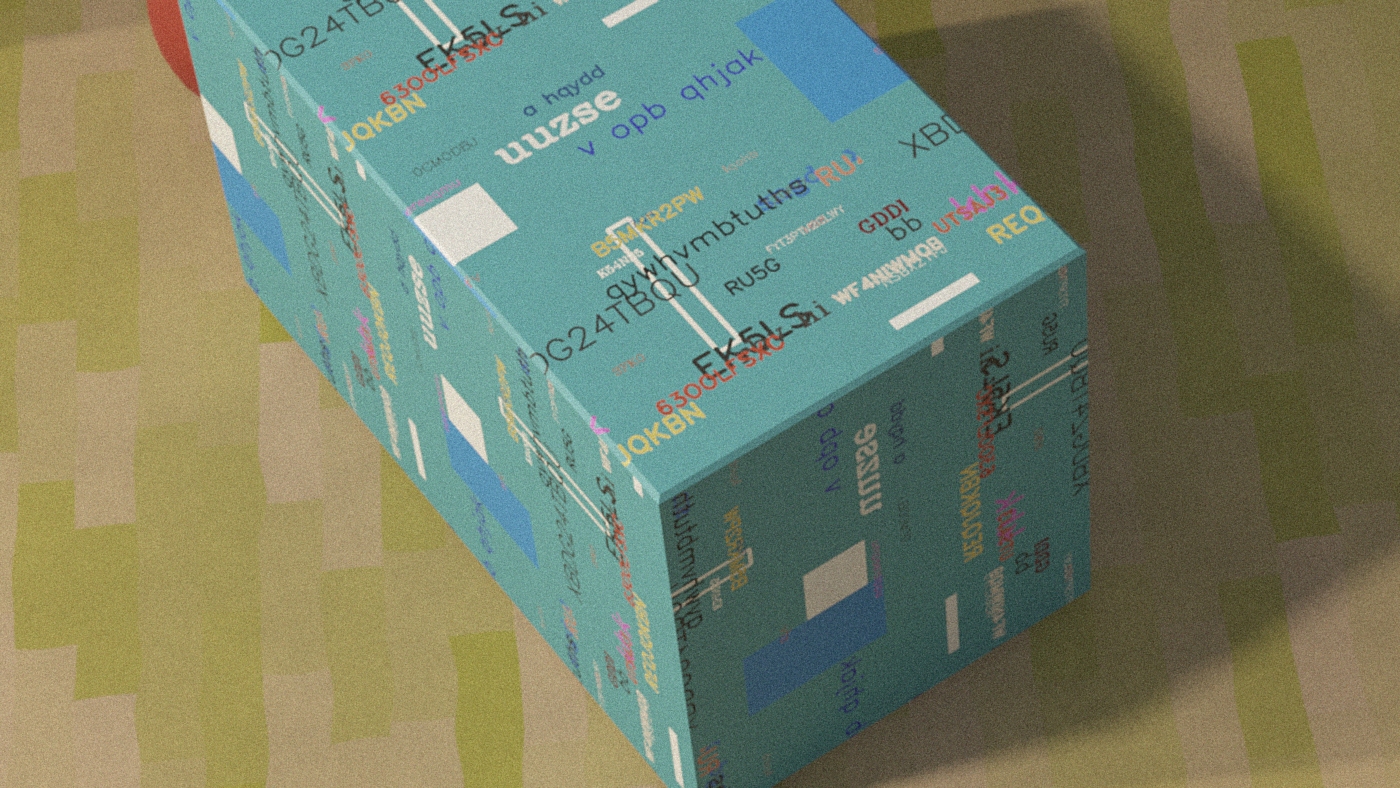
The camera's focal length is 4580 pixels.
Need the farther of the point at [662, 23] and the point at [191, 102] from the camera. point at [191, 102]
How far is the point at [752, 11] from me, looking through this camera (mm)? 654
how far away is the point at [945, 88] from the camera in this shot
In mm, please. 750
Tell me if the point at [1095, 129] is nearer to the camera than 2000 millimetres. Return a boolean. true
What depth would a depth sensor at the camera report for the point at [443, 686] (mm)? 683
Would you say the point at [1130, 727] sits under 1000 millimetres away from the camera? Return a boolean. true
